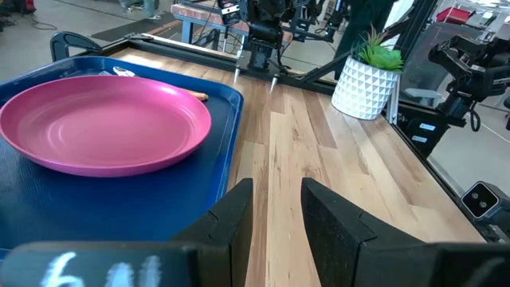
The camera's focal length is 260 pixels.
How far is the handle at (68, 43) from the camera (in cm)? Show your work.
Physical size ~ 8.8 cm
Opposite edges: (50, 47), (91, 40)
Size in pixels = sqrt((91 - 50)**2 + (47 - 40)**2) = 42 px
Distance from the camera = focal length * physical size / size in pixels = 260 * 8.8 / 42 = 54.5 cm
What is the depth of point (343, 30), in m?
1.819
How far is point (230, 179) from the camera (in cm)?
35.3
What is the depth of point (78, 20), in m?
3.591
